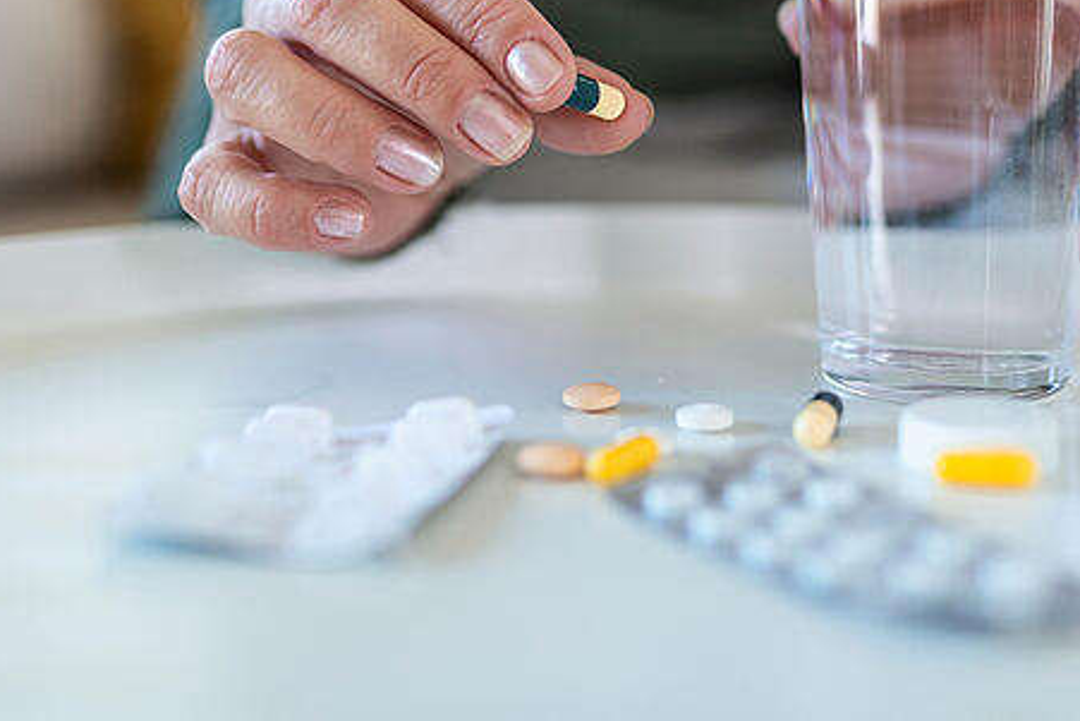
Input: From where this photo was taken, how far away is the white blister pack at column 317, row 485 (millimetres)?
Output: 433 millimetres
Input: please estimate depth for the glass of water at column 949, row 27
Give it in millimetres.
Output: 486 millimetres
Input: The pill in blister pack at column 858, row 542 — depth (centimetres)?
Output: 39.2 centimetres
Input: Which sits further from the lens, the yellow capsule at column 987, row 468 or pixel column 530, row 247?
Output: Pixel column 530, row 247
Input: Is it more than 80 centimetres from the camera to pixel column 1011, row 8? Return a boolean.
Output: False
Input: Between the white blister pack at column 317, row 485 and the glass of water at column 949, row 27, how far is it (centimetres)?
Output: 16.0 centimetres
